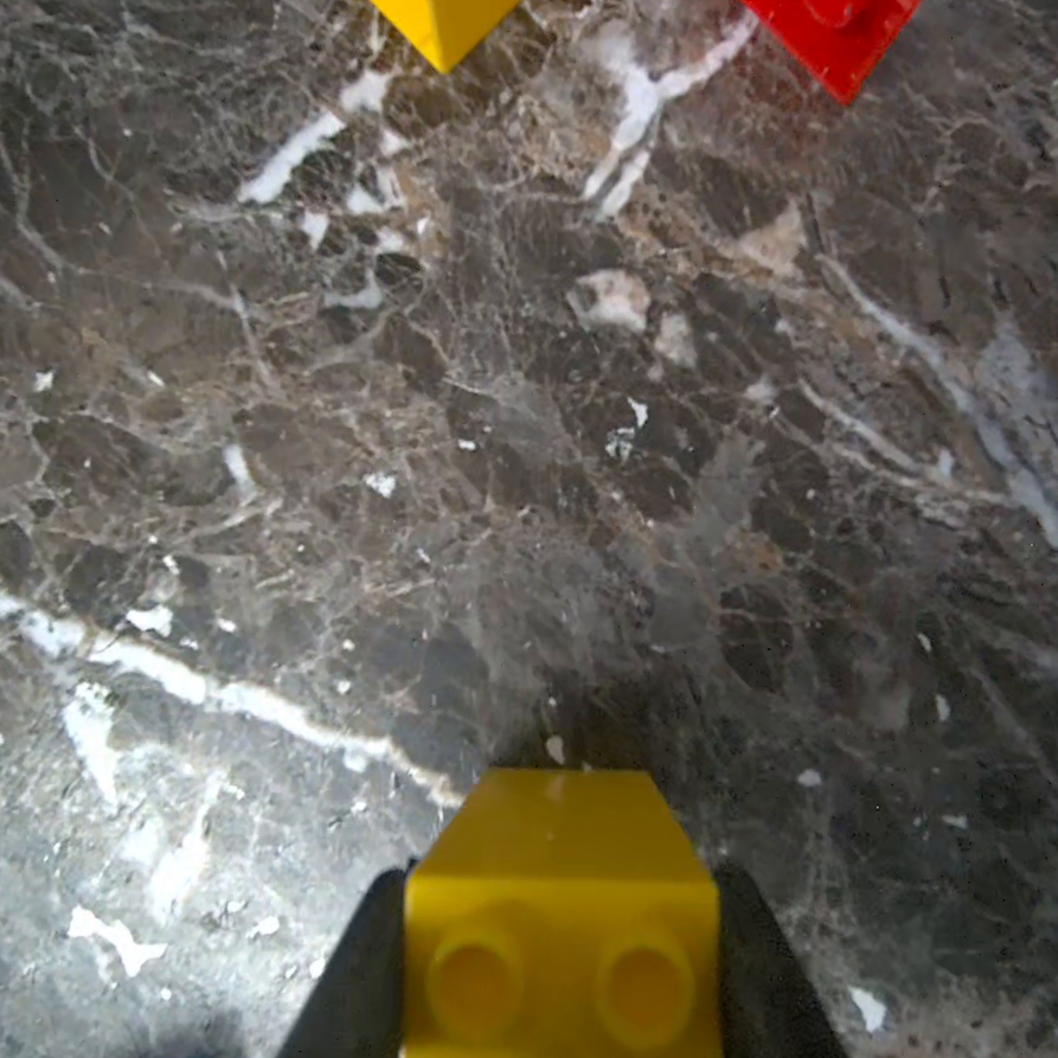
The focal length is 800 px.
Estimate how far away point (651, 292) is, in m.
0.165
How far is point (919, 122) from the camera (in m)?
0.170
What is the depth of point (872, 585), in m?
0.160
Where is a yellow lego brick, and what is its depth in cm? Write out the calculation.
Location: (562, 1038)
Edges: (405, 957), (716, 957)
Size in the image = 716 - 405 = 311 px
Real size: about 3.1 cm
Depth = focal length * real size / size in the image = 800 * 3.1 / 311 = 8.0 cm
